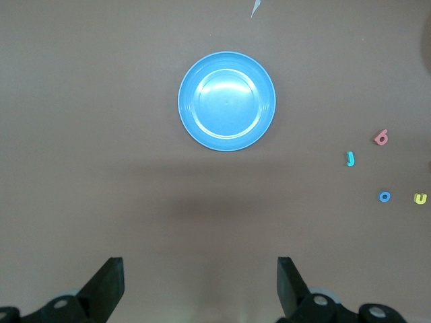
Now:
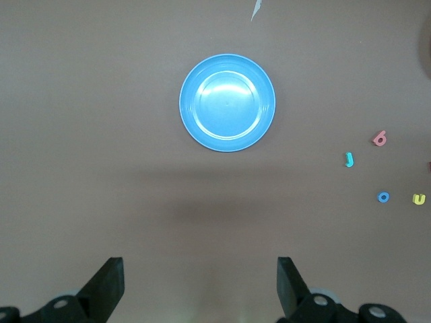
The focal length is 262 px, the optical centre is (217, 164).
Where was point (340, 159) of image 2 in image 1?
[341, 158]
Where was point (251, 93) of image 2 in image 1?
[251, 91]
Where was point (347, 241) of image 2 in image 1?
[348, 240]
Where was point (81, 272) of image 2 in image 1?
[80, 271]
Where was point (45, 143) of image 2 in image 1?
[43, 143]
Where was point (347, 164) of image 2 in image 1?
[348, 163]
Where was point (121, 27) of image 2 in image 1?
[119, 24]
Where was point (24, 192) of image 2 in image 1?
[22, 192]
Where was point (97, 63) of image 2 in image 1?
[94, 61]
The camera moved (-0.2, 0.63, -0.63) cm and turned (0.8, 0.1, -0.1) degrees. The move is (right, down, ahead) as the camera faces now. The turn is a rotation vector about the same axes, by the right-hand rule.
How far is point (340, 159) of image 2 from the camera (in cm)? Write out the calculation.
Same point in image 1: (341, 158)
Lens distortion: small
Without the rotation = (341, 158) rotated by (-0.8, -0.1, 0.1) degrees = (340, 162)
Shift in y = 162 - 159 = 3 px, too small to triangulate
Depth by eye ≈ 58.5 cm
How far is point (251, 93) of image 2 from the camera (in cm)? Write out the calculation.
Same point in image 1: (251, 91)
Lens distortion: small
Without the rotation = (251, 91) rotated by (-0.8, -0.1, 0.1) degrees = (251, 95)
Shift in y = 95 - 93 = 2 px, too small to triangulate
Depth by eye ≈ 54.9 cm
